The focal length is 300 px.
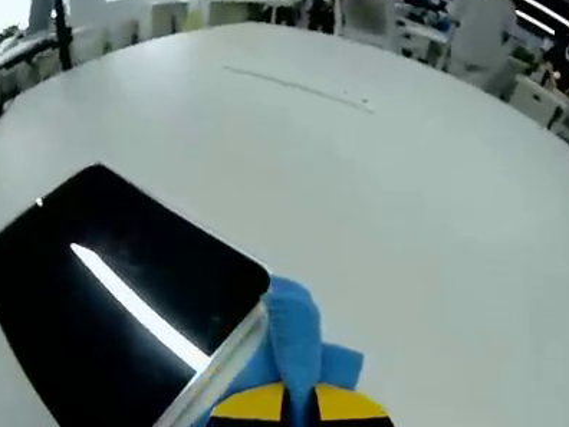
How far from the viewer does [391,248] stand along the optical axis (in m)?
0.221

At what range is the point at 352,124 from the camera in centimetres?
37.6

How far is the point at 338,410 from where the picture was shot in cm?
7.8

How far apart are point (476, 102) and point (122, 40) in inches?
207.01

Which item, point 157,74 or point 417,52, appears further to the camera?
point 417,52

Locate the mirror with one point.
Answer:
(117, 308)

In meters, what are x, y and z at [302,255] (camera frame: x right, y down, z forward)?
(0.012, 0.028, 0.207)

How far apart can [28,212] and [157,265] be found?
6.30 inches

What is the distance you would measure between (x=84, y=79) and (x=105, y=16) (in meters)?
4.824

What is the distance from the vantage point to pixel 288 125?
34.9 centimetres

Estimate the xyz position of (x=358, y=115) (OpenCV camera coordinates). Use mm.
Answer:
(102, -138, 402)

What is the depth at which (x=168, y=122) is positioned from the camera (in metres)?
0.337

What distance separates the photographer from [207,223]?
221mm

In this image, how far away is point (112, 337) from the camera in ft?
0.463

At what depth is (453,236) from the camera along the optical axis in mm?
241

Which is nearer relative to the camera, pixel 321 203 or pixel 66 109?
pixel 321 203

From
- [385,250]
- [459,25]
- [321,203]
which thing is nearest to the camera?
[385,250]

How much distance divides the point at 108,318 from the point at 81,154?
223 millimetres

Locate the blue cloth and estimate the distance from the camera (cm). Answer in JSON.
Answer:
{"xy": [299, 329], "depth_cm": 11.7}
